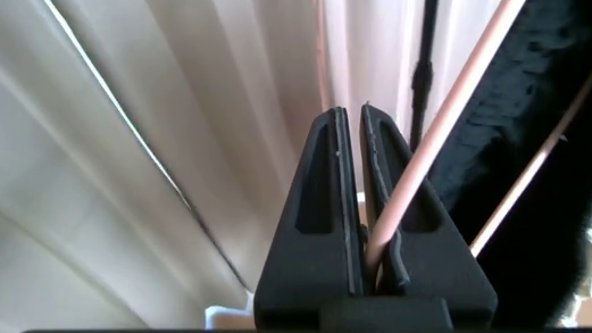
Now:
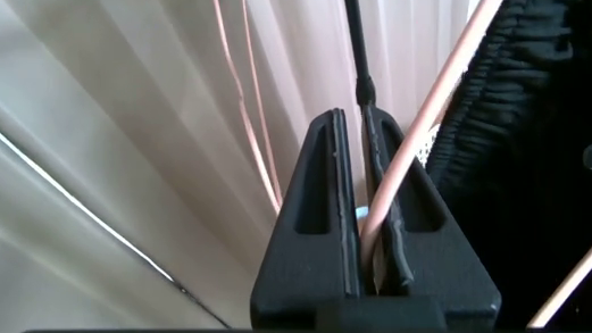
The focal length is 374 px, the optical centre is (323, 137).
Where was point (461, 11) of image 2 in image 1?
hidden
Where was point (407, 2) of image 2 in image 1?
[480, 0]
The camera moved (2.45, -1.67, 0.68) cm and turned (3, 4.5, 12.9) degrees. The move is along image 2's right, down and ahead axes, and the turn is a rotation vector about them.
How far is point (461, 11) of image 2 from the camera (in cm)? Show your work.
In image 1: hidden, so can't triangulate
Estimated depth ~ 147.5 cm
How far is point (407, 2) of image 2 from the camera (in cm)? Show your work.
In image 1: (480, 0)
Lens distortion: small
Corrected for the turn = (480, 0) rotated by (-3, -4.5, -12.9) degrees = (414, -2)
Parallax in x = 414 - 407 = 7 px, too small to triangulate
Estimated depth ~ 113.0 cm
